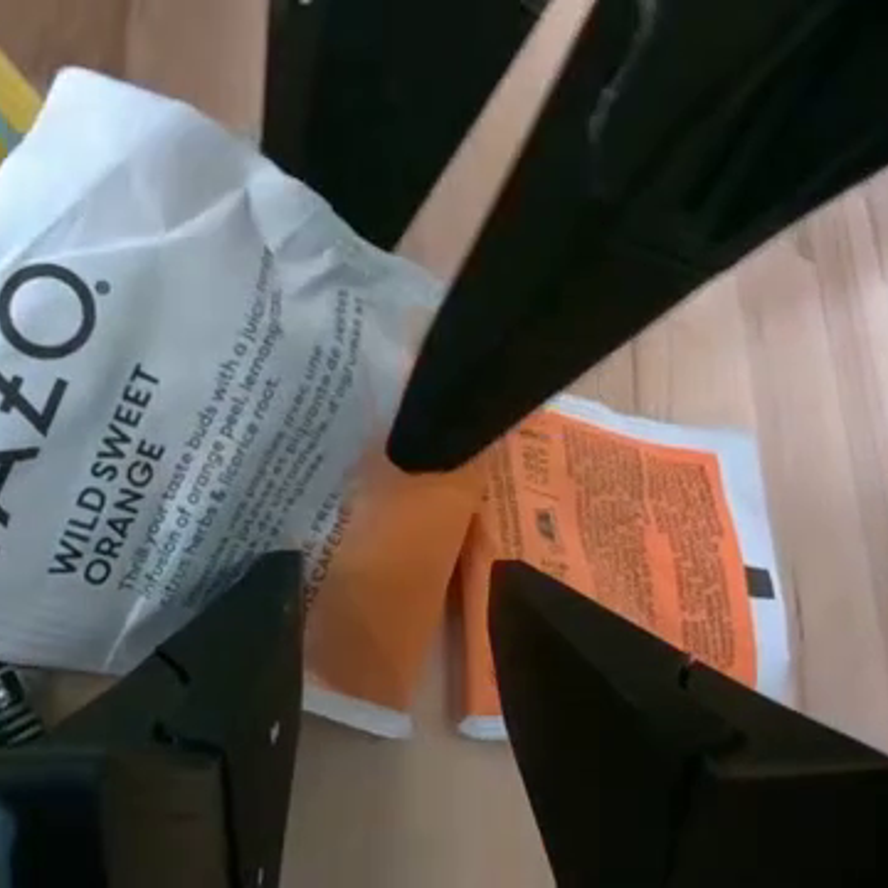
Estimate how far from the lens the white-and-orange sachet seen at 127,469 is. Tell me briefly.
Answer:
Its depth is about 87 mm.
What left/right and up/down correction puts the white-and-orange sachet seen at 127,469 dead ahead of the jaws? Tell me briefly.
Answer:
Approximately 32 mm to the left and 24 mm up.
